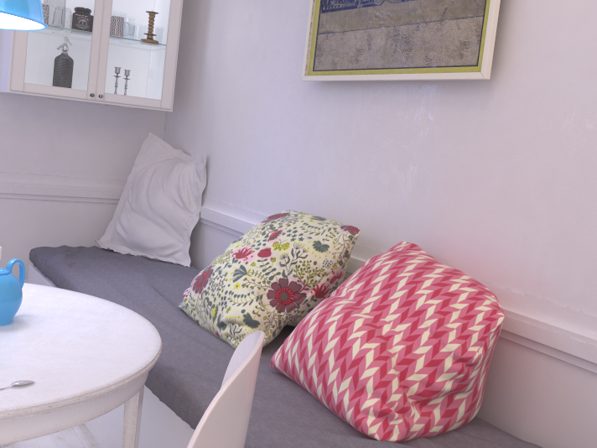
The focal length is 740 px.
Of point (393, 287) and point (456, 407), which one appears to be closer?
point (456, 407)

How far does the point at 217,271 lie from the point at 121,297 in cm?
53

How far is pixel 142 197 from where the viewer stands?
3860mm

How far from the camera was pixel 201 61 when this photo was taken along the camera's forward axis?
3846 mm

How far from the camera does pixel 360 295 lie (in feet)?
6.74

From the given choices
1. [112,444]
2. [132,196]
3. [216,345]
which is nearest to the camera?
[216,345]

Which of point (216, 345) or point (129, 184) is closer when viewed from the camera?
point (216, 345)

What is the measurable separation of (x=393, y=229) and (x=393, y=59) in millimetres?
557

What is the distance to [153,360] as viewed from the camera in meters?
1.75

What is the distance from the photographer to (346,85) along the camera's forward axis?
2.75 metres

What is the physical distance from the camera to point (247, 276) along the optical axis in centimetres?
246

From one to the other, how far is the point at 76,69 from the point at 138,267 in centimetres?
100

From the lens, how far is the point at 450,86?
2284 millimetres

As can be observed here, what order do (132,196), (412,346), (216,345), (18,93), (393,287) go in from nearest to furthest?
(412,346) < (393,287) < (216,345) < (18,93) < (132,196)

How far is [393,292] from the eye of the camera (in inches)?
78.7

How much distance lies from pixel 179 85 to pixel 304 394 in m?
2.47

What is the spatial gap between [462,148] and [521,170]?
0.24 meters

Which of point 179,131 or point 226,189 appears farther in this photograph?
point 179,131

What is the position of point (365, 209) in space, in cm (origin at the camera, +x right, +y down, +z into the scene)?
(23, -5, 263)

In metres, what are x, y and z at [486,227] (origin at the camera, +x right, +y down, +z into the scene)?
(0.54, 0.01, 2.14)

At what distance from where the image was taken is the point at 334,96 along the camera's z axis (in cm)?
281

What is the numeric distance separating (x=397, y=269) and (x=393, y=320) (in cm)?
18

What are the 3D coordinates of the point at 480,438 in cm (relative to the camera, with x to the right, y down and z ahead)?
(46, 54, 190)
